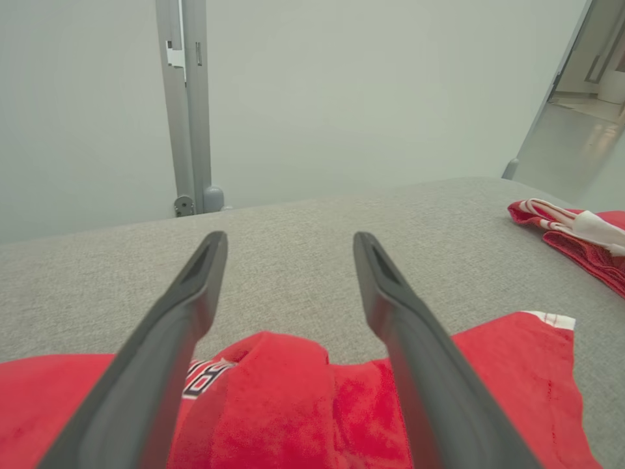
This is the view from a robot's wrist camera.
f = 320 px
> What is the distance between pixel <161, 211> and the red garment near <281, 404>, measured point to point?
Approx. 561 millimetres.
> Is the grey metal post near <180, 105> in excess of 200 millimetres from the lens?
Yes.
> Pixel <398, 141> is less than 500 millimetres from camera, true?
No.
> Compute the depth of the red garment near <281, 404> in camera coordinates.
Approx. 112 millimetres.
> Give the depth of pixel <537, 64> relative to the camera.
Approx. 869 millimetres.
